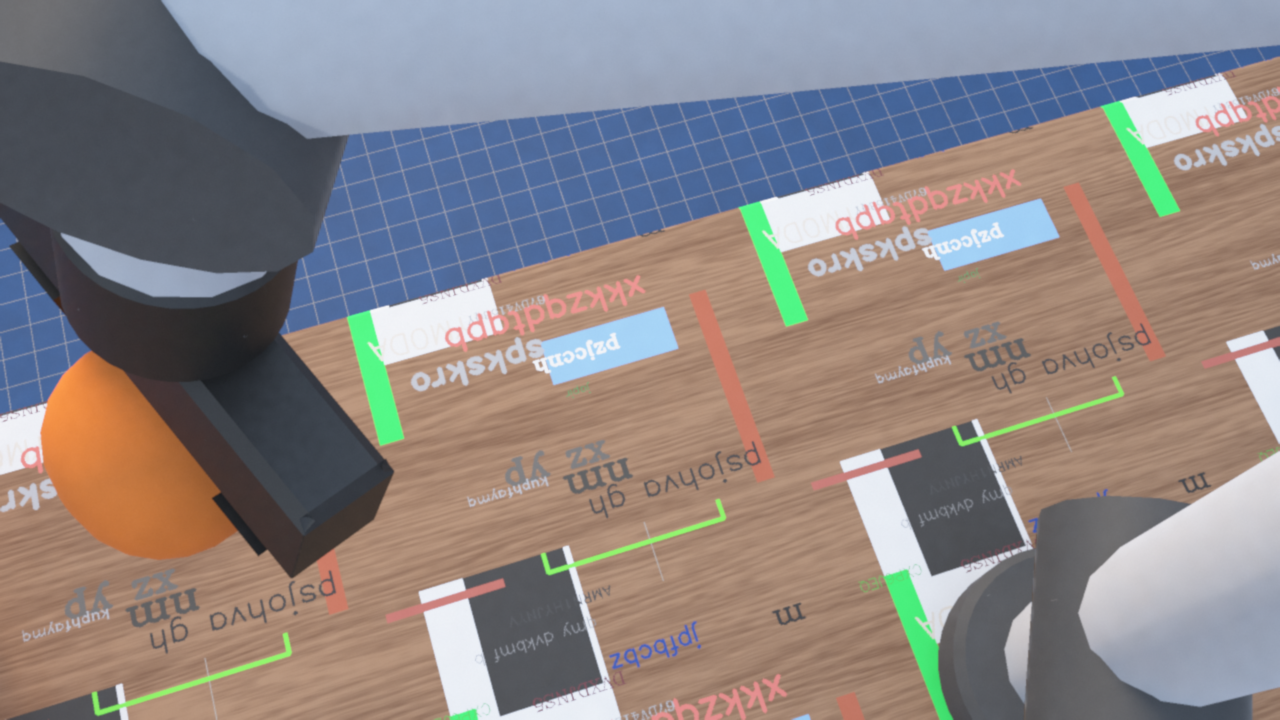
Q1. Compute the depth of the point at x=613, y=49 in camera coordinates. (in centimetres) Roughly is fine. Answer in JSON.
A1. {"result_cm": 17}

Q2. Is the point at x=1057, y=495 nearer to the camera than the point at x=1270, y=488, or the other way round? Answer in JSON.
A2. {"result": "point at x=1270, y=488"}

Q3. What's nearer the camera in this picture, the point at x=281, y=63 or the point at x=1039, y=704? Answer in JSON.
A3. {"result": "point at x=281, y=63"}

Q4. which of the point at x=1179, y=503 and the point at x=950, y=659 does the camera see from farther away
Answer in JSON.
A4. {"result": "point at x=950, y=659"}

